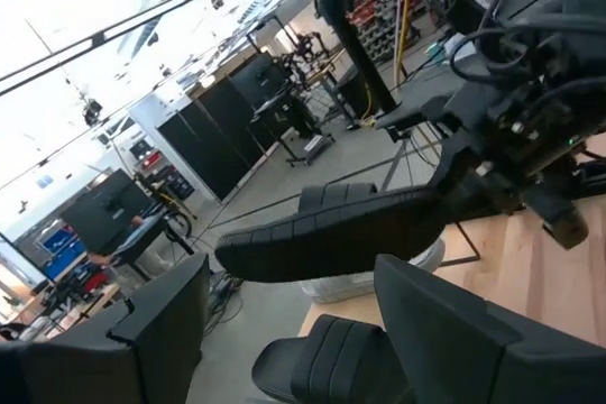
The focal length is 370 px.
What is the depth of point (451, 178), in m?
0.34
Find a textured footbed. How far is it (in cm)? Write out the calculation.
Position in the image: (322, 242)
Opposite edges: (227, 269), (429, 216)
Span in pixels = √((429 - 227)² + (269 - 216)²) = 209 px
Real span ≈ 23.0 cm
Depth = focal length · real span / span in pixels = 370 · 23.0 / 209 = 40.7 cm
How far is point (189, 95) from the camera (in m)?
5.22
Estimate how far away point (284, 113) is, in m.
4.96
